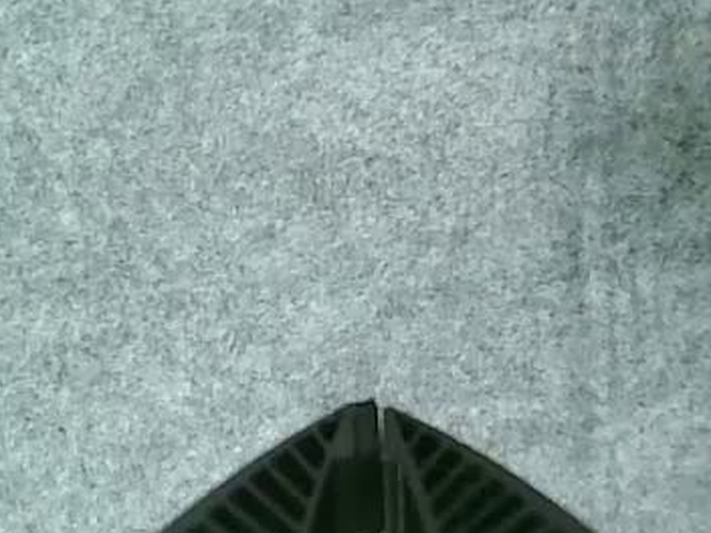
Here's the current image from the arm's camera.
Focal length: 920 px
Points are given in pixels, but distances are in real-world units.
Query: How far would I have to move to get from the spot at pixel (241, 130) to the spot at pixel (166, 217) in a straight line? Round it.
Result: approximately 3cm
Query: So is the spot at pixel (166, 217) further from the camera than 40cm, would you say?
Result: no
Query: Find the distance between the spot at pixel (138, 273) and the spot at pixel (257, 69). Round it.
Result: approximately 6cm
